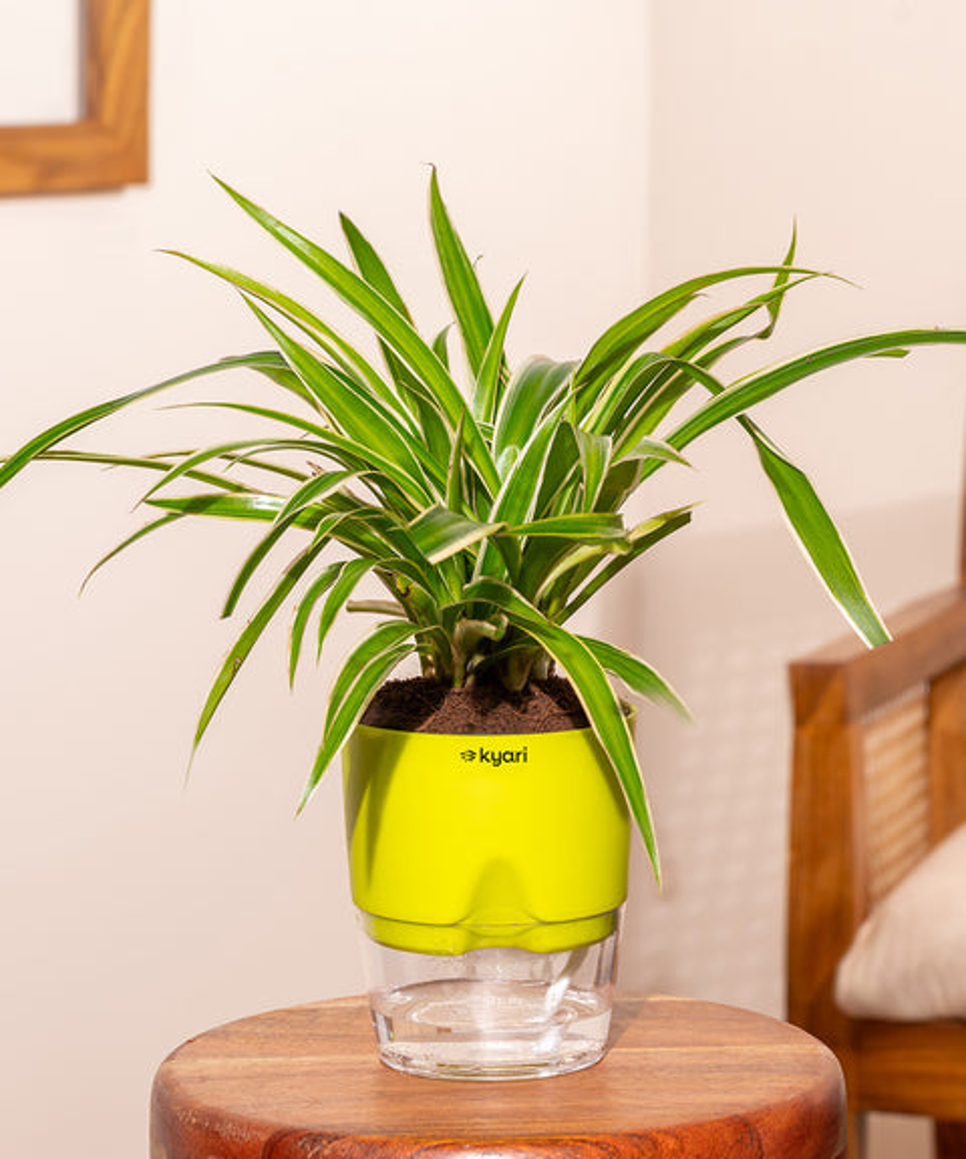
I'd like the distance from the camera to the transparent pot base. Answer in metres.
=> 1.004 m.
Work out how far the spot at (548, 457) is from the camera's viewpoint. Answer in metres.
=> 1.004 m.
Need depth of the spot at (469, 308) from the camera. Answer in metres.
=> 1.076 m.
